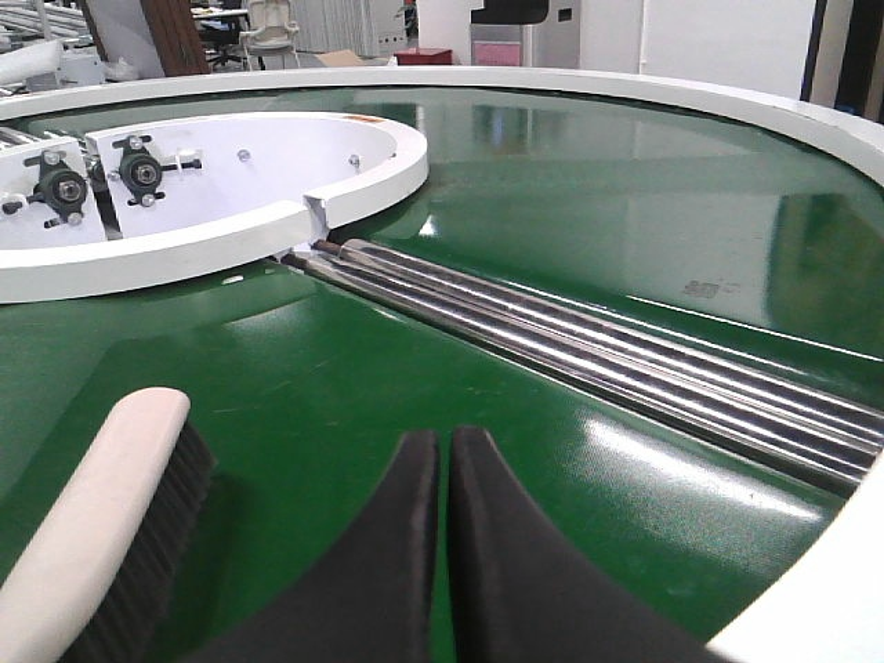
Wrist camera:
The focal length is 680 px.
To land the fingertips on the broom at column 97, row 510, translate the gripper 130 mm to the left, 93 mm down and 118 mm forward.
